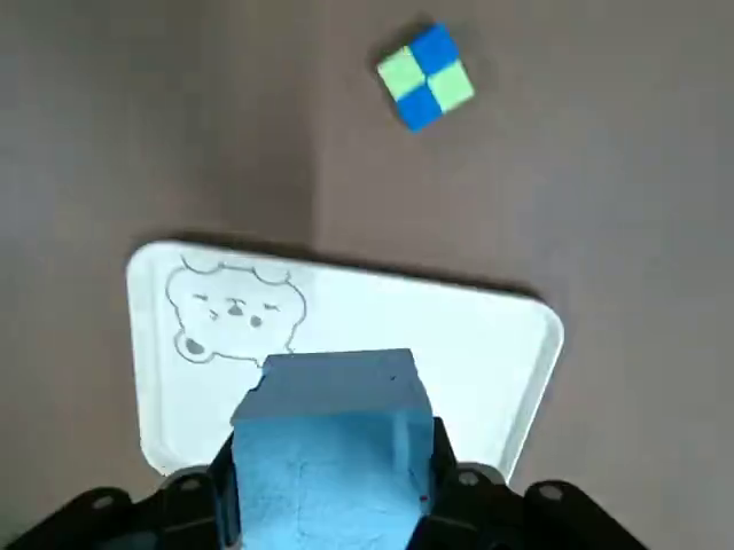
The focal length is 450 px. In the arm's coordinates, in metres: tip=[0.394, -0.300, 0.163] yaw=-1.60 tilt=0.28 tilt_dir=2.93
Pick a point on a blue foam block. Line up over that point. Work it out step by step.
Blue foam block: pixel (333, 441)
Spot straight below the gripper: (344, 432)
Gap right in the picture ≈ 0.000 m
Gap up in the picture ≈ 0.022 m (as if seen from straight overhead; perspective puts the point's pixel below the landing spot)
Picture right, in the arm's axes = (cos(yaw), sin(yaw)) = (cos(-1.60), sin(-1.60)) = (-0.029, -1.000)
Picture up, in the arm's axes = (-sin(yaw), cos(yaw)) = (1.000, -0.029)
Move = gap right · picture right + gap up · picture up = 0.000 · (-0.029, -1.000) + 0.022 · (1.000, -0.029) = (0.022, -0.001) m
New position = tip + move = (0.394, -0.300) + (0.022, -0.001) = (0.416, -0.301) m
Length of the move = √(0.022² + (-0.001)²) = 0.022 m
Lined up before the move (within 0.02 m)? 0.022 ≥ 0.02, so no
